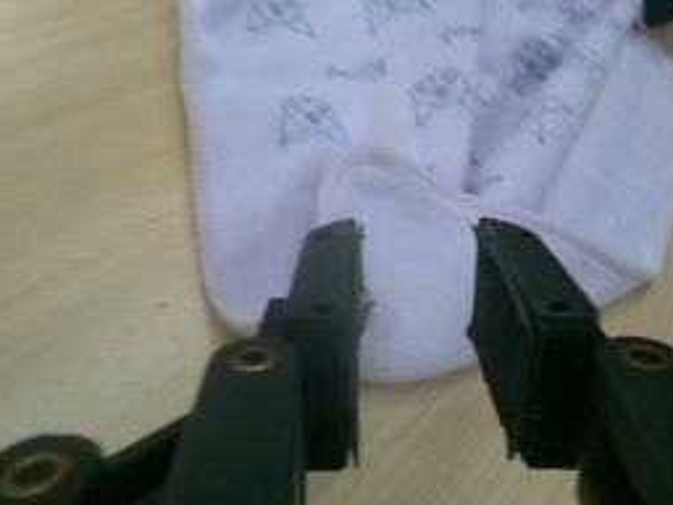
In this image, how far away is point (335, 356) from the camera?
7.4 cm

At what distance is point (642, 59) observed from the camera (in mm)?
321

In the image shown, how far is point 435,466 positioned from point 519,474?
0.027 meters

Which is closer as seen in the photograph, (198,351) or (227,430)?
(227,430)

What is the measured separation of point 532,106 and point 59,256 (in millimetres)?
195

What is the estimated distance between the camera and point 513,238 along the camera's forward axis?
0.310 feet

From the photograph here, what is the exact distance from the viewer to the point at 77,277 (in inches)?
5.82

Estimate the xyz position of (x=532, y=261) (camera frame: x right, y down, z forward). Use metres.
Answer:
(0.030, 0.001, 0.087)

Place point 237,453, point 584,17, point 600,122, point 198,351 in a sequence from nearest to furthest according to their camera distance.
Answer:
1. point 237,453
2. point 198,351
3. point 600,122
4. point 584,17

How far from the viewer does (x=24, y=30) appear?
182 millimetres

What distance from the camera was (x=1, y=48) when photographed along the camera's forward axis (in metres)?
0.176

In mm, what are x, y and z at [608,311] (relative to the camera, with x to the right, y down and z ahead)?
(102, 22, 209)

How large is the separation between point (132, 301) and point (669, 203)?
0.779 ft

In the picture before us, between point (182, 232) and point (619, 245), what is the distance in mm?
171

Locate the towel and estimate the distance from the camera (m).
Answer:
(424,101), 0.207 m

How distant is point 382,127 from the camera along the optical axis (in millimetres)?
194

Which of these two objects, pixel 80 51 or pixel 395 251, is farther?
pixel 80 51

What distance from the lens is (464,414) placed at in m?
0.166
